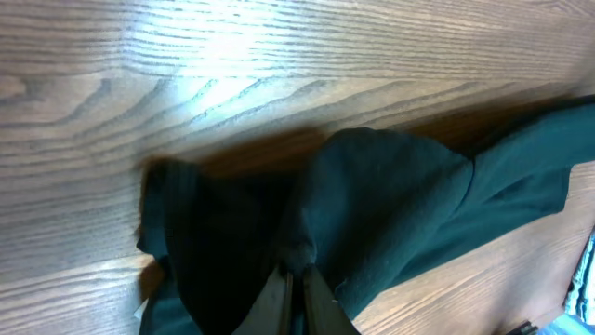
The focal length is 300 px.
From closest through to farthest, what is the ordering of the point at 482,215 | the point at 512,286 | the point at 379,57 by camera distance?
1. the point at 379,57
2. the point at 482,215
3. the point at 512,286

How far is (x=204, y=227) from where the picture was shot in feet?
0.69

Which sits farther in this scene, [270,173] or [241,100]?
[270,173]

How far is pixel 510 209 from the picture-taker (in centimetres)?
39.1

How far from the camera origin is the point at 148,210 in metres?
0.21

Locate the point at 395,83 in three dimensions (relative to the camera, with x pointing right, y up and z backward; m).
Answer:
(0.087, 0.076, -0.270)

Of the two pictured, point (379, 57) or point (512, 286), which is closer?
point (379, 57)

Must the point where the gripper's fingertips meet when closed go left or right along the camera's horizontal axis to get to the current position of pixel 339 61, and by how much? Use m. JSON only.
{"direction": "right", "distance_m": 0.034}

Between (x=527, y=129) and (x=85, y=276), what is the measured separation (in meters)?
0.43

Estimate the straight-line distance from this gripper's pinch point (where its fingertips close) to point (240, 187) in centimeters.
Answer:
14.0

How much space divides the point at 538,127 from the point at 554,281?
0.49 m

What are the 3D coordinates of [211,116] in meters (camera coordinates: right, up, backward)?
(-0.060, 0.035, -0.208)

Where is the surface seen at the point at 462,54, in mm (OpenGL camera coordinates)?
(162, 112, -296)

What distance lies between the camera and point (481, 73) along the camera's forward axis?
317 mm

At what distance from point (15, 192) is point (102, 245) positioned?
0.06m

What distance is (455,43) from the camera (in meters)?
0.29

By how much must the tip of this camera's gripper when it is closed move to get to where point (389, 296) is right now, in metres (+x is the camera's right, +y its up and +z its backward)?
(0.114, -0.125, -0.279)

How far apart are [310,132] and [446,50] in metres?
0.16

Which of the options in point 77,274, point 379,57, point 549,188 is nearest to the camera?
point 77,274

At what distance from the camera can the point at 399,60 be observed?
264 millimetres

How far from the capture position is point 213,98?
0.20m

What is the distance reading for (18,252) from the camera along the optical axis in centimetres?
18.2

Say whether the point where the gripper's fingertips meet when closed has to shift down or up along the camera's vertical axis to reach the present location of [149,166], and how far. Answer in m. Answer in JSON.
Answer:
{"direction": "up", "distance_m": 0.035}

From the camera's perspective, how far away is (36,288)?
0.19 meters

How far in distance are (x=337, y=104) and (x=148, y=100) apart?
14.2 centimetres

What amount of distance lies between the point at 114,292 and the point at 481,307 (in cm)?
55.0

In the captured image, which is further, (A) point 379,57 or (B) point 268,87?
(A) point 379,57
